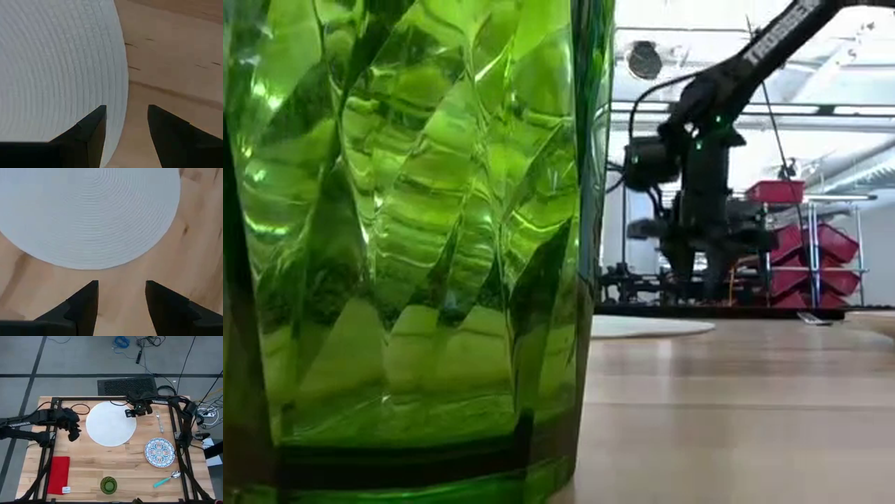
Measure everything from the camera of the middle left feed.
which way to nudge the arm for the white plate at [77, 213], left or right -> Left
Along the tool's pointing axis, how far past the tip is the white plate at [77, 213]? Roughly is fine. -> 20 cm
